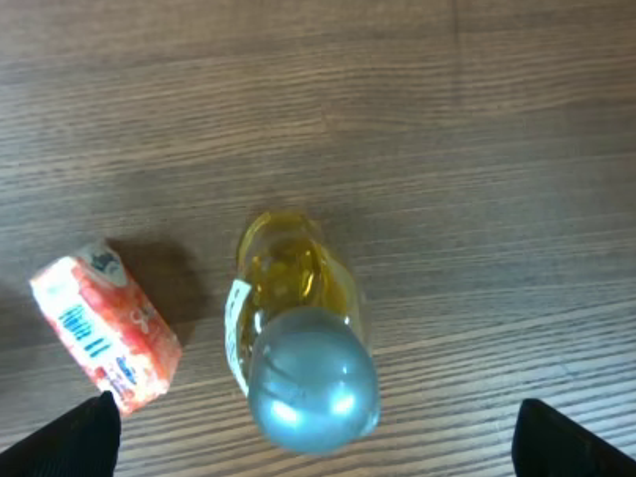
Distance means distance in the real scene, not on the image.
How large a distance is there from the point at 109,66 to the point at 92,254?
96 millimetres

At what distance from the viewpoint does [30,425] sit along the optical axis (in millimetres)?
274

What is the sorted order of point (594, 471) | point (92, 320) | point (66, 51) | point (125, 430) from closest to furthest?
1. point (594, 471)
2. point (92, 320)
3. point (66, 51)
4. point (125, 430)

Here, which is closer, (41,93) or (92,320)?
(92,320)

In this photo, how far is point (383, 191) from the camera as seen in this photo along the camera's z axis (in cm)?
27.9

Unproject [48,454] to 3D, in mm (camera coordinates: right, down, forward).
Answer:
(-38, 30, 71)

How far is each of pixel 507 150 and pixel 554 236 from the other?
59 millimetres

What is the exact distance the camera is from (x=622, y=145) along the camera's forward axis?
292 mm

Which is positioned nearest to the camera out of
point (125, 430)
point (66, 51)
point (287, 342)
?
point (287, 342)

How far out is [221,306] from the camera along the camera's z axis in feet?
0.91

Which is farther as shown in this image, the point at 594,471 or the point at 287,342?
the point at 287,342

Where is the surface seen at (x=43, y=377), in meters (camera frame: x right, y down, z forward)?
(-0.147, 0.074, 0.271)

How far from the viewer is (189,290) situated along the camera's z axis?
0.900ft

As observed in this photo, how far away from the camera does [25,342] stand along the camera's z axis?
0.27 meters

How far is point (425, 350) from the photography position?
0.29 meters

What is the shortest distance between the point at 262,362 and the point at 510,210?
215 millimetres

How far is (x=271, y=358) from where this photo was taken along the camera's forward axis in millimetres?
118

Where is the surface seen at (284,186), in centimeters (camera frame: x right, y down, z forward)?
(-1.8, -2.8, 27.2)

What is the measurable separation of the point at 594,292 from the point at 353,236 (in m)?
0.15

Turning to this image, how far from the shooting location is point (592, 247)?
0.30 meters

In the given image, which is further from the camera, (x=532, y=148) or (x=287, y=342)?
(x=532, y=148)

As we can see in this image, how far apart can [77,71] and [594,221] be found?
294 millimetres

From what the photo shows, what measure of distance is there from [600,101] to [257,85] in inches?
7.59
